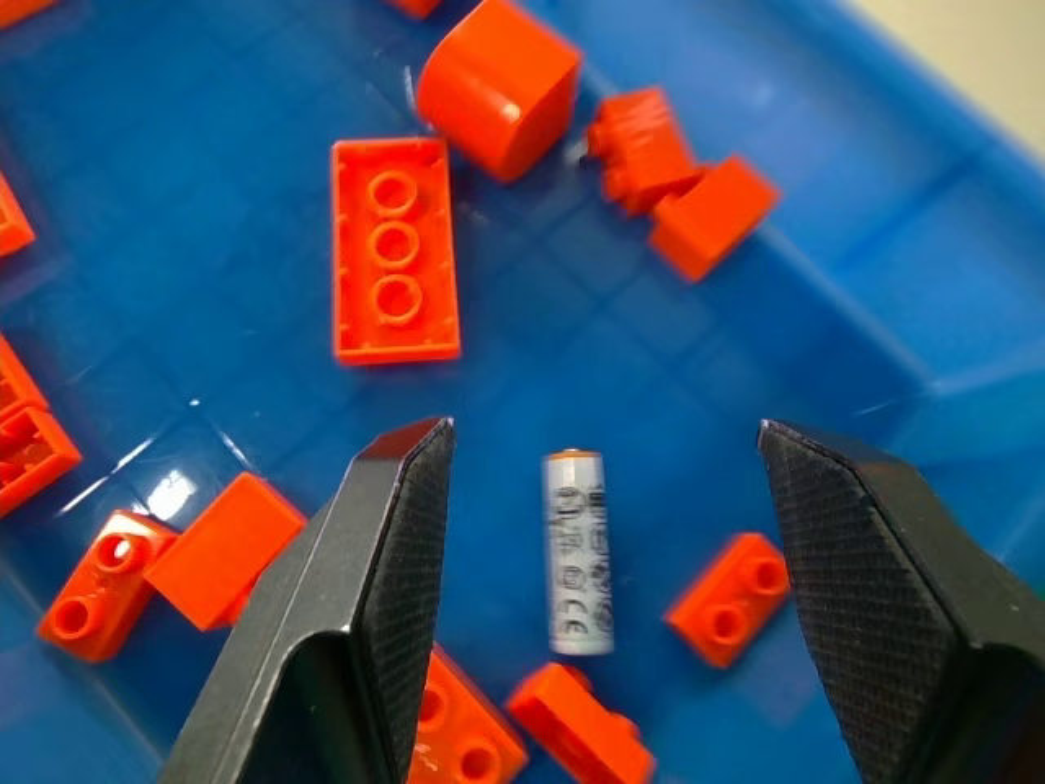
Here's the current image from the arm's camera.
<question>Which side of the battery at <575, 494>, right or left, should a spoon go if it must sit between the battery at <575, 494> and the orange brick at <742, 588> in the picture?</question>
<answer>Right.</answer>
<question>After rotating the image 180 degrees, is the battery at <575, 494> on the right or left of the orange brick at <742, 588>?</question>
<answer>Right.</answer>
